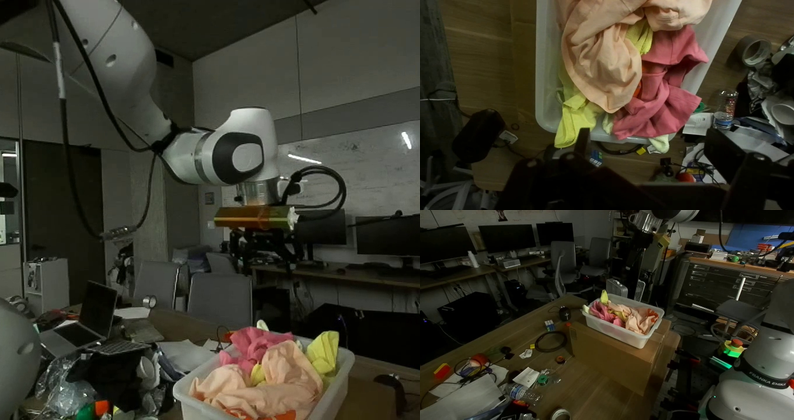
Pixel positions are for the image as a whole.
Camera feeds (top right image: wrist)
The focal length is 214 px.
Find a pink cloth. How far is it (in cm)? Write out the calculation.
Location: (656, 108)
Edge pixels: (644, 136), (693, 31)
Size in pixels = √((693 − 644)² + (136 − 31)²) = 116 px
True size ≈ 20.1 cm
Distance = focal length × true size ÷ size in pixels = 214 × 20.1 ÷ 116 = 37.1 cm
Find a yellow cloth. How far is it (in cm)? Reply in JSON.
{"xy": [574, 119], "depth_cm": 39.4}
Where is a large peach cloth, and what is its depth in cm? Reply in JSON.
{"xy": [604, 64], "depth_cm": 31.8}
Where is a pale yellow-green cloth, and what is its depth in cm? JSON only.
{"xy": [660, 144], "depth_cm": 40.5}
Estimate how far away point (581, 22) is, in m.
0.323
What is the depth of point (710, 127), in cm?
84.0
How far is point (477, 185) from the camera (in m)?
1.040
